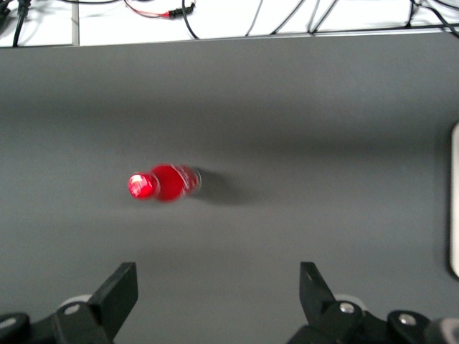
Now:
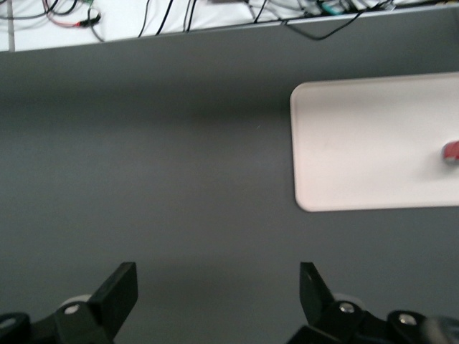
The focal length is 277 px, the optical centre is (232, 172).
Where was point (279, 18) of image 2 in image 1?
[442, 22]
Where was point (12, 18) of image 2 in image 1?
[78, 2]
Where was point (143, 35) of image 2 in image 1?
[252, 34]
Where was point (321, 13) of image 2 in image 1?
out of view
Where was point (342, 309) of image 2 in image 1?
on the gripper
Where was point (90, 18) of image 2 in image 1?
[184, 7]
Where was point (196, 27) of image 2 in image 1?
[326, 28]
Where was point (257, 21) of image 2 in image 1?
[409, 26]
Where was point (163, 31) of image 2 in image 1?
[280, 31]
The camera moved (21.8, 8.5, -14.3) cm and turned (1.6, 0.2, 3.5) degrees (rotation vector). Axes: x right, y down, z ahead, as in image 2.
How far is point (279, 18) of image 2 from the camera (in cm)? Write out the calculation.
In image 1: (442, 22)
Lens distortion: small
With the camera's turn undone = (442, 22) rotated by (-1.6, -0.2, -3.5) degrees = (428, 20)
Disparity in x = 428 - 279 = 149 px
Pixels from centre = 428 - 232 = 196 px
Depth = (focal length · move right - pixels from centre · move ahead) / disparity = (277 · 21.8 - 196 · (-14.3)) / 149 = (6038.6 - (-2802.8)) / 149 = 8841.4 / 149 = 59.3 cm
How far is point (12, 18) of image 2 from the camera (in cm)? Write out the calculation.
In image 1: (78, 2)
Lens distortion: small
With the camera's turn undone = (78, 2) rotated by (-1.6, -0.2, -3.5) degrees = (69, 22)
Disparity in x = 69 - 12 = 57 px
Pixels from centre = 69 - 232 = -163 px
Depth = (focal length · move right - pixels from centre · move ahead) / disparity = (277 · 21.8 - (-163) · (-14.3)) / 57 = (6038.6 - 2330.9) / 57 = 3707.7 / 57 = 65.0 cm
